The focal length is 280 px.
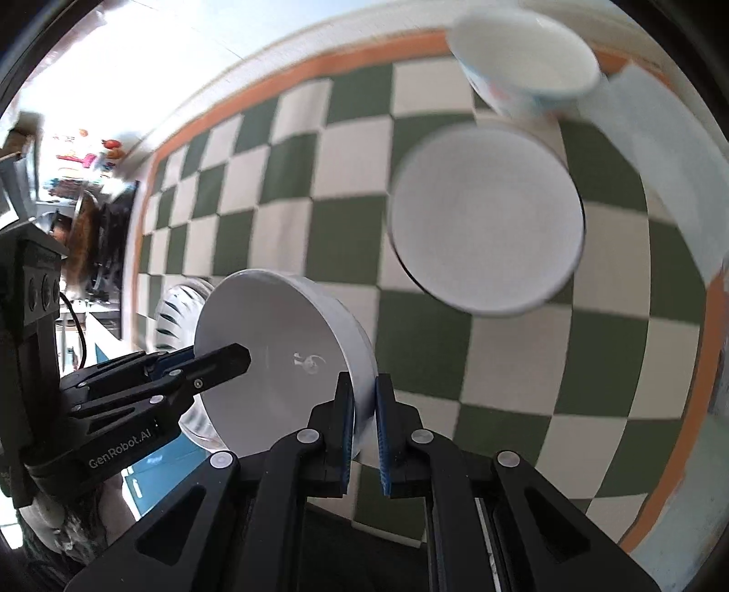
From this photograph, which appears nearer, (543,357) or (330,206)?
(543,357)

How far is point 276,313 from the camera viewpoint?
0.158 meters

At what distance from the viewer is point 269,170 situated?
0.274m

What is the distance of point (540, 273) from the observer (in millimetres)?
130

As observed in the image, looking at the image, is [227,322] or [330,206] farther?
[330,206]

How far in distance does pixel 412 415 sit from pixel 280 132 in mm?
322

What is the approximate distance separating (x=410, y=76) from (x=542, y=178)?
0.186m

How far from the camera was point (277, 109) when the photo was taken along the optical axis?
27.3 cm

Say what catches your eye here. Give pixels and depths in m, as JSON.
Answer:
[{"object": "checkered tablecloth", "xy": [456, 387], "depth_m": 0.201}]

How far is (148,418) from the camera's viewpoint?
85 millimetres

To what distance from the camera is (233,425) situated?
15.7 centimetres

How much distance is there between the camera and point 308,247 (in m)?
0.252

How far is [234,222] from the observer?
0.968ft

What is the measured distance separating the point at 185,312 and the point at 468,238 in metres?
0.322

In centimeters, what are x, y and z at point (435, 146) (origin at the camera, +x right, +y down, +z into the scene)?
(4.3, -9.8, 14.7)

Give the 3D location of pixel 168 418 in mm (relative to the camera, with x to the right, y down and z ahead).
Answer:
(-87, 48, 95)

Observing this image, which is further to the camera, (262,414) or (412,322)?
(412,322)

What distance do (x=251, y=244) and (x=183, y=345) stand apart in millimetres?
167
